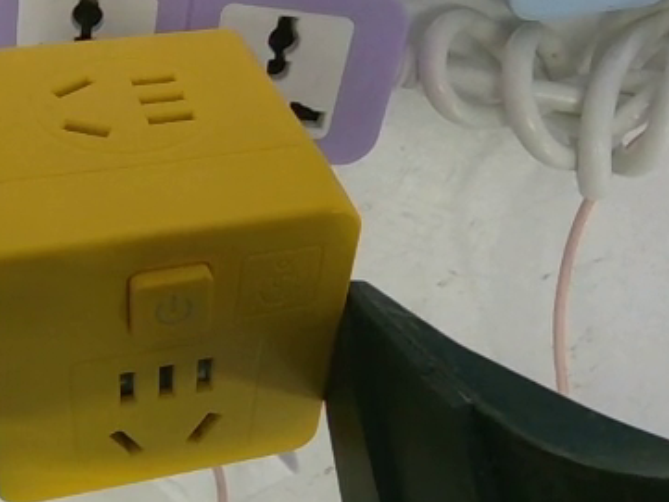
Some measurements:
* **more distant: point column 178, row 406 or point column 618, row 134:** Point column 618, row 134
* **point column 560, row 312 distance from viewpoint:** 310 mm
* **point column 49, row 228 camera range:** 104 mm
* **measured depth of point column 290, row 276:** 120 mm
